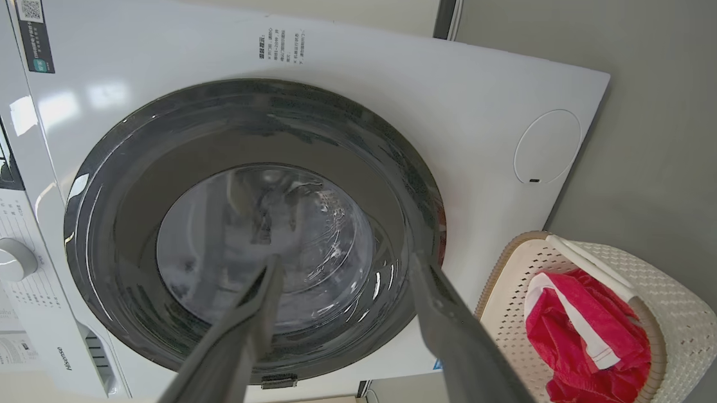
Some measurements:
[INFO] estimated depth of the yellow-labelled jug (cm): not in frame
[INFO] basket pixel: (x=678, y=312)
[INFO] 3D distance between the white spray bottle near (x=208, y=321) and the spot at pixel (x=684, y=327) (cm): not visible
